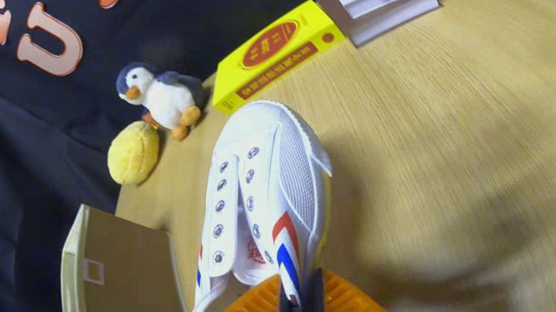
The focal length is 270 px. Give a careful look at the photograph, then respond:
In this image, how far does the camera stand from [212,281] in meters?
0.14

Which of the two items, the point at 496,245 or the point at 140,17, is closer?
the point at 496,245

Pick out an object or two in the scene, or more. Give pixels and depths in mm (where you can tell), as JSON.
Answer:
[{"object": "round yellow plush ball", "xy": [133, 153], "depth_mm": 600}, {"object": "pale wooden table", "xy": [508, 167], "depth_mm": 169}, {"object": "black cloth wall", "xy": [8, 134]}, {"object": "yellow box", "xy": [275, 55], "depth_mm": 430}, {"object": "small plush penguin", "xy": [162, 96], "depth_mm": 553}]

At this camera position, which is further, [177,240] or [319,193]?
[177,240]

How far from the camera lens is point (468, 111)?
0.22m

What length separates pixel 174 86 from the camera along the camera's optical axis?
55.4 centimetres

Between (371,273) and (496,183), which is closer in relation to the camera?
(496,183)

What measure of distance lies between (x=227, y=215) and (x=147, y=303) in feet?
0.82

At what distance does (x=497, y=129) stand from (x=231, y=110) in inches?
16.74

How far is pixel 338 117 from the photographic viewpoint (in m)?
0.33

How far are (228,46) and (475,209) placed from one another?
756mm

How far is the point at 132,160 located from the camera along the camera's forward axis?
0.60m

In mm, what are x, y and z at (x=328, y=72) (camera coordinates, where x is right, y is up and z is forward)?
(72, 143, 385)

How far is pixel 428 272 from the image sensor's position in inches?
6.87

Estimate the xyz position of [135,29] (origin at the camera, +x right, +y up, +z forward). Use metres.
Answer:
(-0.430, 0.427, 0.649)

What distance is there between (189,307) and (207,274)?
0.26 meters

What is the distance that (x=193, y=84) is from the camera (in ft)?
1.95

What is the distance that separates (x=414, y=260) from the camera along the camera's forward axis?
188mm
